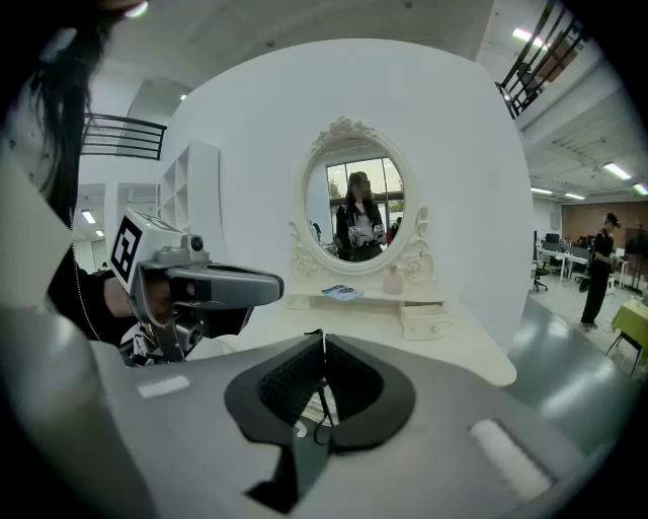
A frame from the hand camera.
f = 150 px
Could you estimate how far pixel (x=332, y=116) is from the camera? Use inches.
22.4 inches.
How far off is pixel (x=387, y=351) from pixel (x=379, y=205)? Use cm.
64.3 centimetres.
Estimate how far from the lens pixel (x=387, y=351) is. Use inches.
2.9 inches.
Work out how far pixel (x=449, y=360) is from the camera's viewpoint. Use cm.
28.6 centimetres.
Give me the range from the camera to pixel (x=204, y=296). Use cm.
11.4 centimetres.
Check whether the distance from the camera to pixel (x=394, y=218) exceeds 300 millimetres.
Yep.
